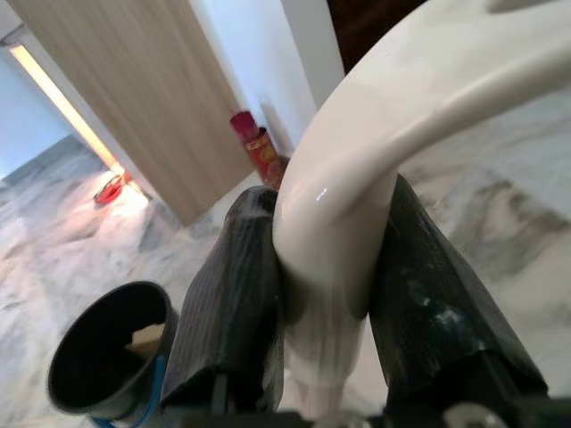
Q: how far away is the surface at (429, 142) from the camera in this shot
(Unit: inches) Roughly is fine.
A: I'd estimate 3 in.
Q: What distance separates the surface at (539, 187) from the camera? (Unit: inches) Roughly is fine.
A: Its depth is about 37 in.
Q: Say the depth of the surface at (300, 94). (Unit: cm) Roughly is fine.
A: It's roughly 103 cm from the lens.
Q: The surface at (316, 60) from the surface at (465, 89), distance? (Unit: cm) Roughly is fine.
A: About 96 cm.
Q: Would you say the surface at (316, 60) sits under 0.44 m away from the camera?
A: No.
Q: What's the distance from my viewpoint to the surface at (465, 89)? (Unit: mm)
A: 74 mm, roughly.
